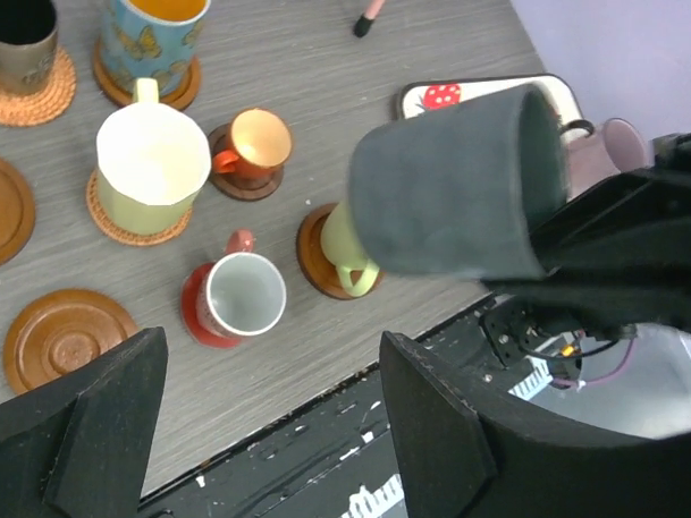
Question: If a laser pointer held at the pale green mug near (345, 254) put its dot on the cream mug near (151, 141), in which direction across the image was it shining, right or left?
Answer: Left.

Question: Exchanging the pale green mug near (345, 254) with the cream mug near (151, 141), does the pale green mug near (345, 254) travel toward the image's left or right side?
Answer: Left.

